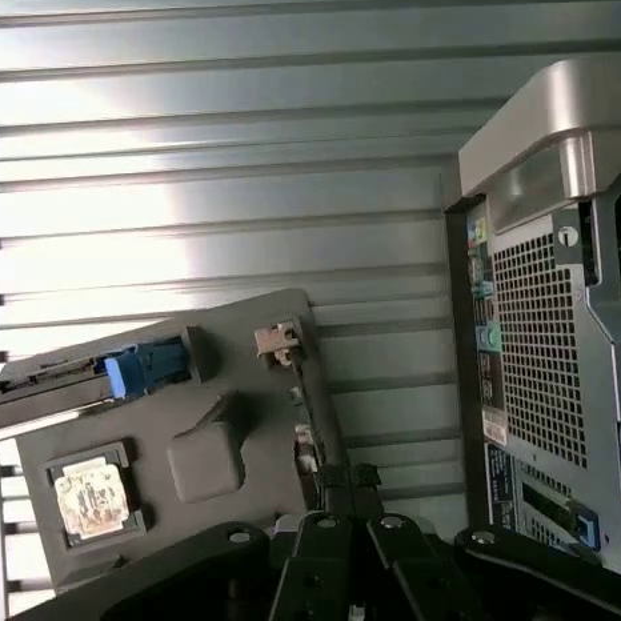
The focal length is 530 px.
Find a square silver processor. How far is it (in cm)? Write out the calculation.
Position in the image: (89, 488)
Edges: (82, 462), (101, 534)
Apparent span = √((101 - 82)² + (534 - 462)²) = 74 px
Real span ≈ 4.9 cm
Depth = focal length · real span / apparent span = 530 · 4.9 / 74 = 35.1 cm
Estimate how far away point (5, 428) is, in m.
0.213
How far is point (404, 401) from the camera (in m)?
0.377
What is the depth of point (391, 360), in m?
0.378
